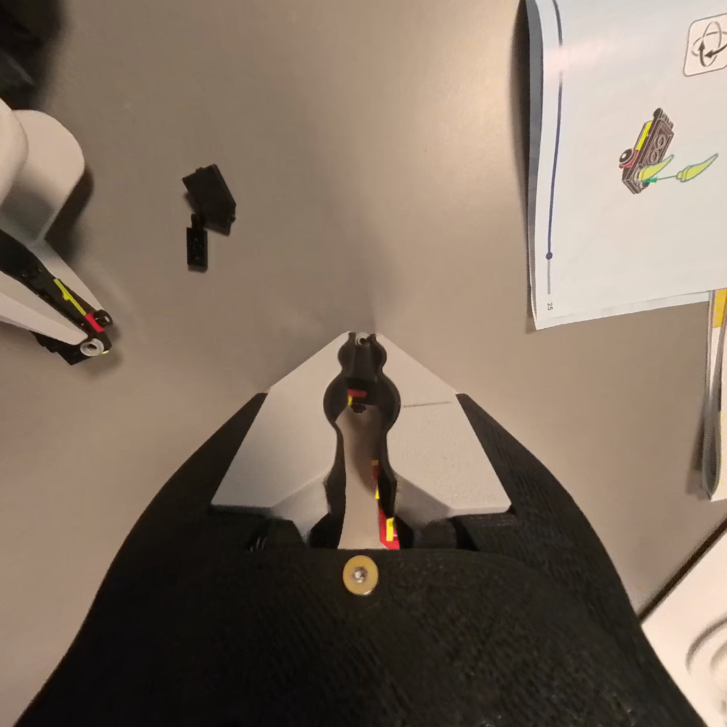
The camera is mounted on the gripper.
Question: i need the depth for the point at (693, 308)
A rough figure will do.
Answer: 15 centimetres

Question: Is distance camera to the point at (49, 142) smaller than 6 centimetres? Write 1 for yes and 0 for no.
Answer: 0

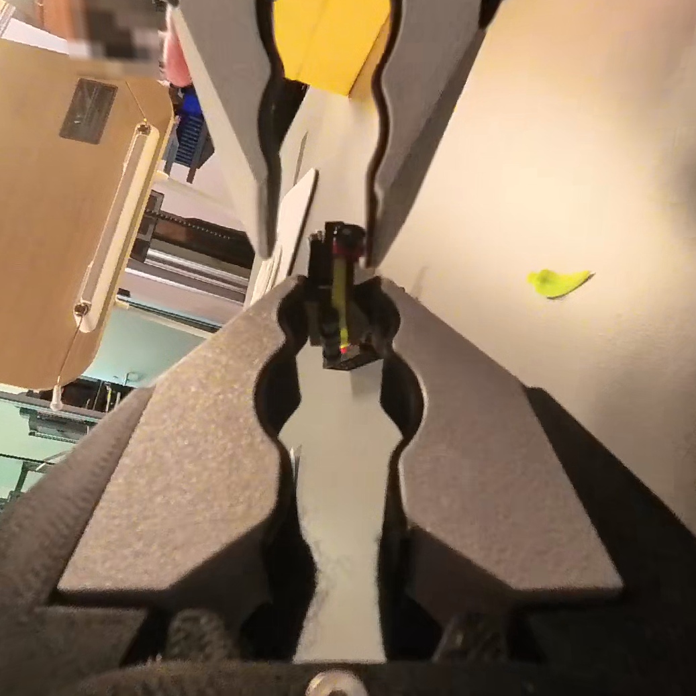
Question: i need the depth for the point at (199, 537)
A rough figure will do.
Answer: 7 centimetres

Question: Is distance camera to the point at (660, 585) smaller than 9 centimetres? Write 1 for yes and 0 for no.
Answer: 1

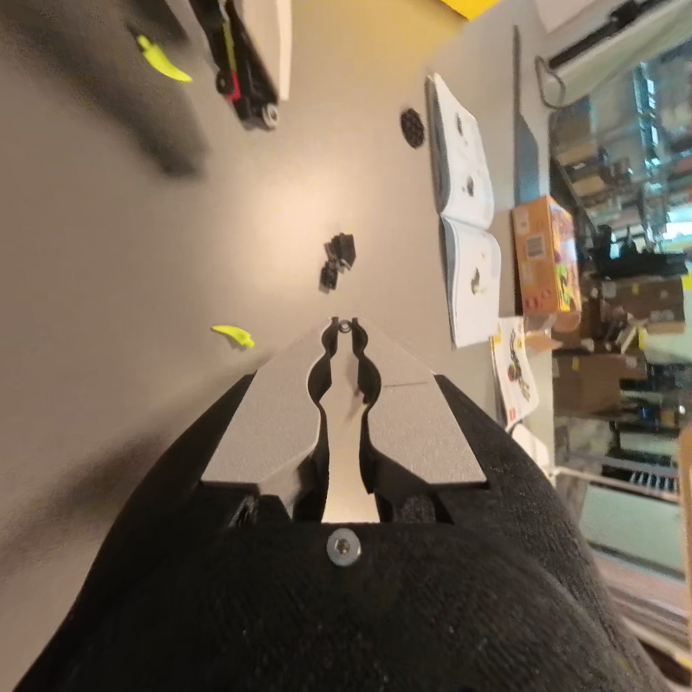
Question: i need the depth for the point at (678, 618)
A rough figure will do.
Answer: 272 centimetres

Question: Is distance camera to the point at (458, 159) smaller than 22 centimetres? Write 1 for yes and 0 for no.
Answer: 0

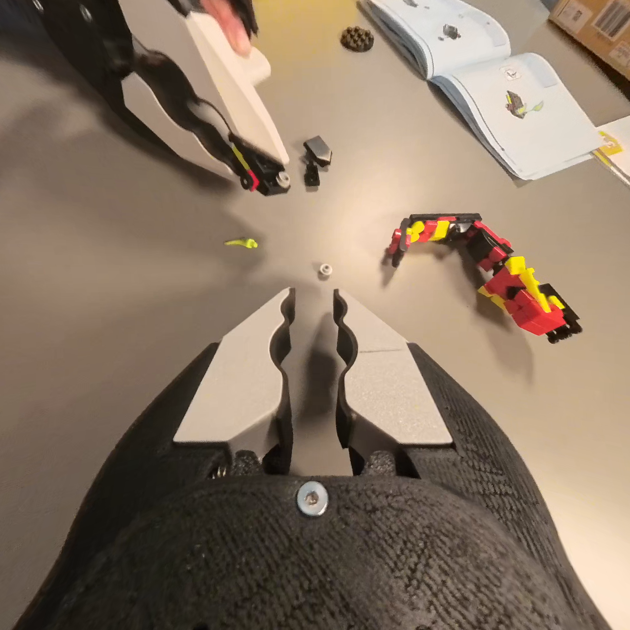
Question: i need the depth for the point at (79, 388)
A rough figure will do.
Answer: 14 centimetres

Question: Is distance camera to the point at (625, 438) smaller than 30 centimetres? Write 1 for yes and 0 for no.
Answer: 1

